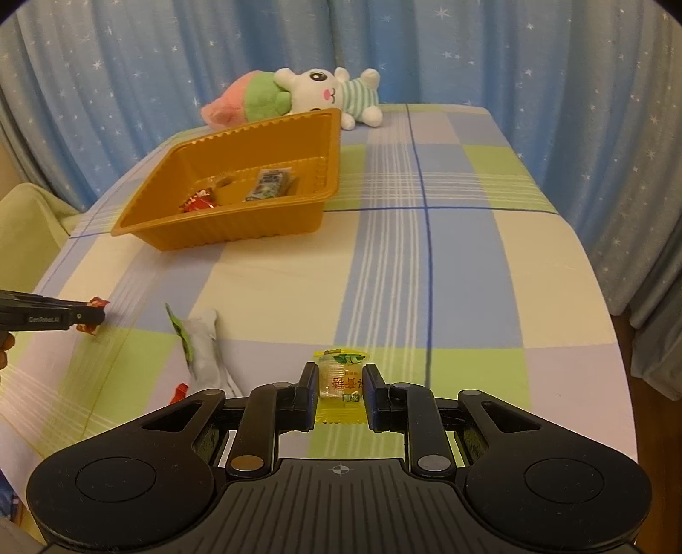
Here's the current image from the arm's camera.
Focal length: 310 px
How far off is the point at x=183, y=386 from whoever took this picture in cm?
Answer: Roughly 21.8 centimetres.
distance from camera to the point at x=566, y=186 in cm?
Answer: That's 68.4 centimetres.
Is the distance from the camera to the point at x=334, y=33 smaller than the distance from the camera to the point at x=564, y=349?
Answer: no
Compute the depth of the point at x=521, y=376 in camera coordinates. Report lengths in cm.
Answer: Somewhere near 20.0 centimetres.
